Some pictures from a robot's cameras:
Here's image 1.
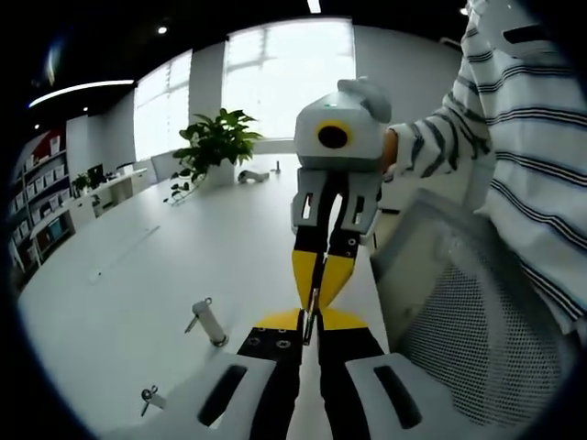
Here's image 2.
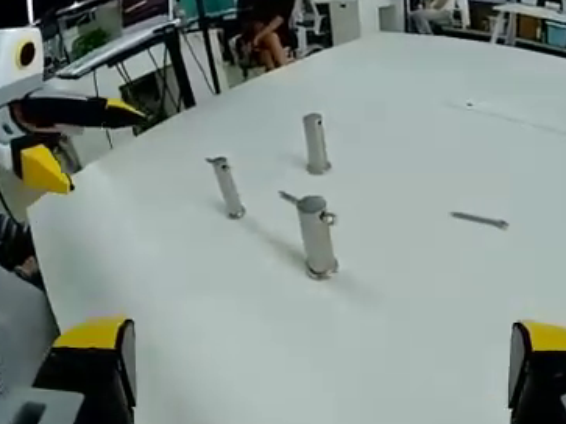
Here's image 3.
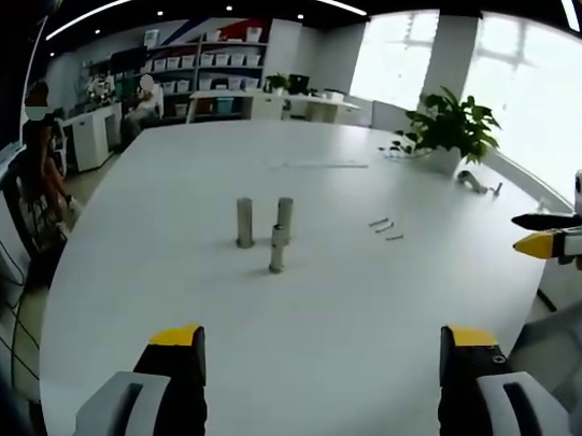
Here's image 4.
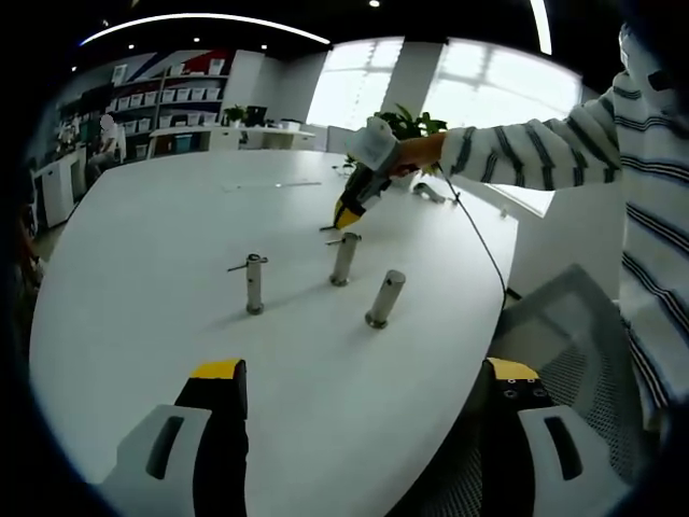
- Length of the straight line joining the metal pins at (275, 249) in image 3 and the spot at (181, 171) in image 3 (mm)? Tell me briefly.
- Approximately 362mm.
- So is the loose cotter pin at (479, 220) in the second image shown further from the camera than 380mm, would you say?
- No
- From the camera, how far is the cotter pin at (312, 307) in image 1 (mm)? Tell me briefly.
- Maybe 135mm.
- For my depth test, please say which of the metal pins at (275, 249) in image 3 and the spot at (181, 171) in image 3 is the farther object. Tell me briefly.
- My answer is the spot at (181, 171) in image 3.
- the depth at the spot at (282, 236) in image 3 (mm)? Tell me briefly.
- The spot at (282, 236) in image 3 sits about 242mm away.
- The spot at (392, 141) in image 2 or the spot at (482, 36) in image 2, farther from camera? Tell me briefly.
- Looks like the spot at (482, 36) in image 2.
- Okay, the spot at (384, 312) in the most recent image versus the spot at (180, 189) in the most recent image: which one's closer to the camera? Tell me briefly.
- The spot at (384, 312) in the most recent image is closer to the camera.
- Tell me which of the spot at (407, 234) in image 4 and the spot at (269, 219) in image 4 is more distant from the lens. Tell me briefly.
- The spot at (407, 234) in image 4 is farther.
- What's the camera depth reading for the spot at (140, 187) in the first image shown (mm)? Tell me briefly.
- Approximately 2165mm.
